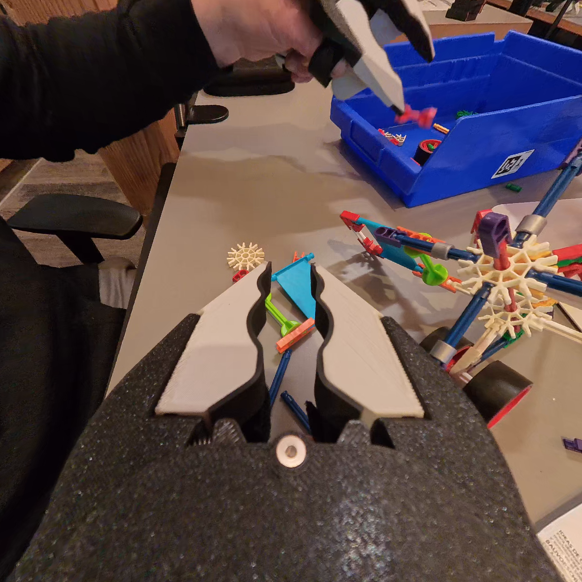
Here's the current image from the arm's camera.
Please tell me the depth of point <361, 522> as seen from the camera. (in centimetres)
4.2
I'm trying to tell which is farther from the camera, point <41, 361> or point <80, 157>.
point <80, 157>
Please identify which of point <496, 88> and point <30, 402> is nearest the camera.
point <30, 402>
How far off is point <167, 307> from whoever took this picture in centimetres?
22.9
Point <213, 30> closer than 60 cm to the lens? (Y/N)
Y
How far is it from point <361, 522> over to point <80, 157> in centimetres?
260.1
